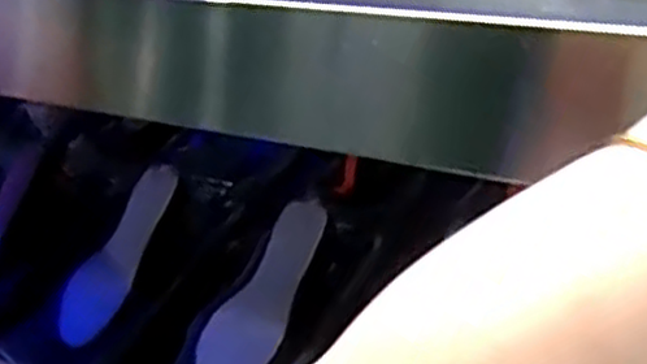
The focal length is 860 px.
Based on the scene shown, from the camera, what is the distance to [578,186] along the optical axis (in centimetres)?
29.2

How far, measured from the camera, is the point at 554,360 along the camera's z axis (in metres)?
0.259

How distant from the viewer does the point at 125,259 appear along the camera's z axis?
3.377 feet

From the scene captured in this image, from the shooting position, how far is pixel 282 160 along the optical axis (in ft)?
3.907

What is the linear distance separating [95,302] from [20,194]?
25.3 centimetres

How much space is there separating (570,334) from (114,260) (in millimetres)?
831

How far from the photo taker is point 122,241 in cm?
103.5

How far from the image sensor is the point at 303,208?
100.3 centimetres

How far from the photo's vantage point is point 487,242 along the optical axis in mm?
283

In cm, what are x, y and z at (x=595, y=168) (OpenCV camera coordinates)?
(8.7, -0.5, 29.5)

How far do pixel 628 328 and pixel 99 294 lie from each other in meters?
0.821

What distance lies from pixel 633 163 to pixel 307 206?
0.725m

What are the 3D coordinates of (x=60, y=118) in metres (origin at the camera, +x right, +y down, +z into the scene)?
(-0.457, -0.109, 1.450)

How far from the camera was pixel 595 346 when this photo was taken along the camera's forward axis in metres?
0.267

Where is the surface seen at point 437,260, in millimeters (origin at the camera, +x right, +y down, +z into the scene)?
(36, 25, 285)

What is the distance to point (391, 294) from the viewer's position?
0.283 meters
